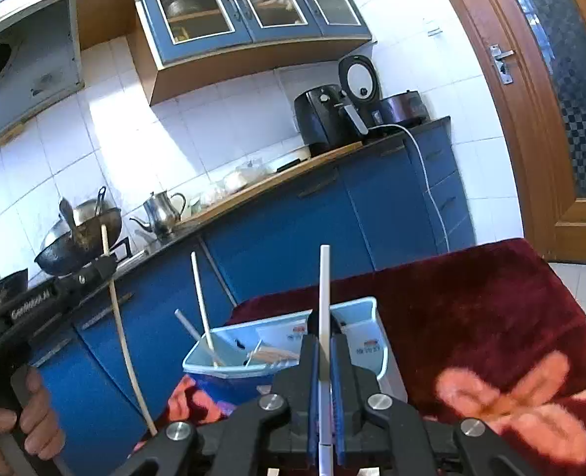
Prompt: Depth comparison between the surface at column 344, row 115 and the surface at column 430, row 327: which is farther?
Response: The surface at column 344, row 115.

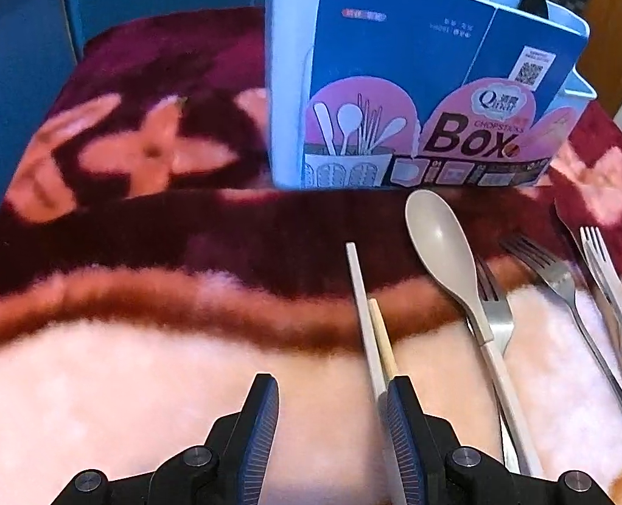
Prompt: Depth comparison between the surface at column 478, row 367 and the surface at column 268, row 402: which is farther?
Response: The surface at column 478, row 367.

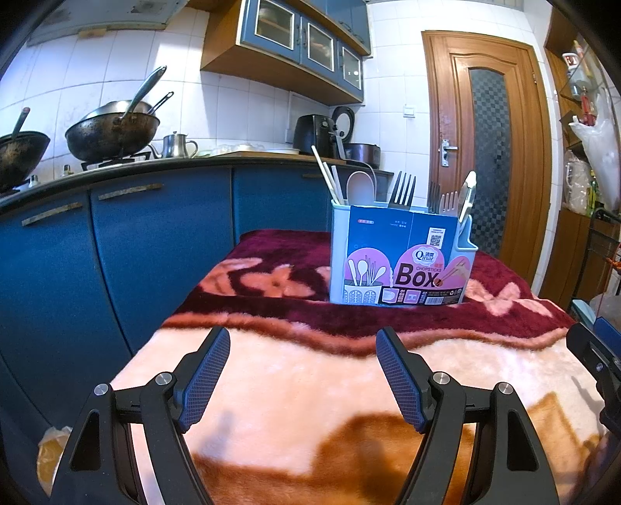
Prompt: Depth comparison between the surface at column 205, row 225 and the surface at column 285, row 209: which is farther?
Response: The surface at column 285, row 209.

